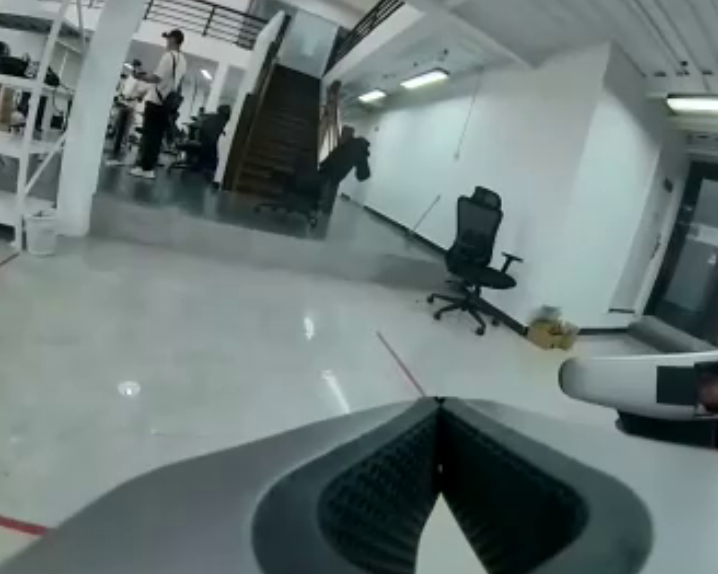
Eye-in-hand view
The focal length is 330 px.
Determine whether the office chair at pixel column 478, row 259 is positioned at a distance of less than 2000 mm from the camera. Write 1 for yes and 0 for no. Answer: 0
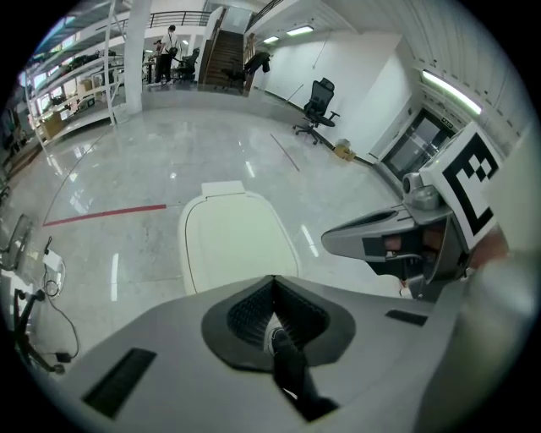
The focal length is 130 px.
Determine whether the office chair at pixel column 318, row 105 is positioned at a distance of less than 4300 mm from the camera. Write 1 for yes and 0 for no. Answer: 1
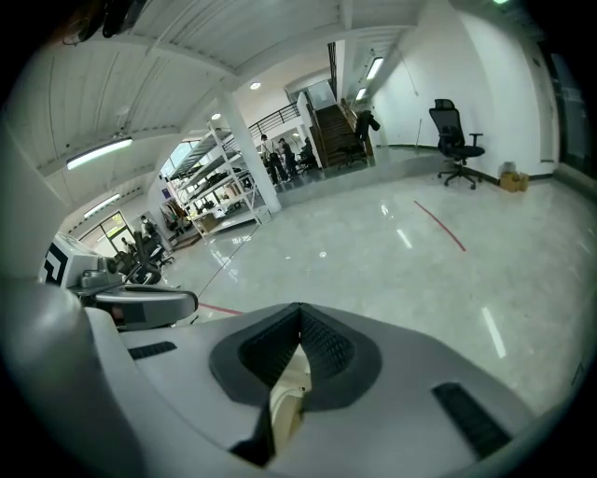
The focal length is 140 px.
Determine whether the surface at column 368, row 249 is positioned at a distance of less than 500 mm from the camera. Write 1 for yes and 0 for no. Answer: 0
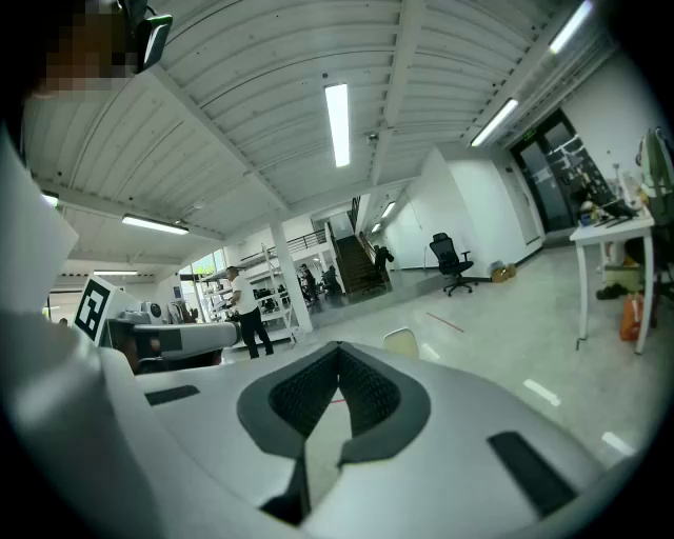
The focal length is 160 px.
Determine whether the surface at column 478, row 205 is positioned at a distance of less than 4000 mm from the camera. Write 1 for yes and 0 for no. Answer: 1
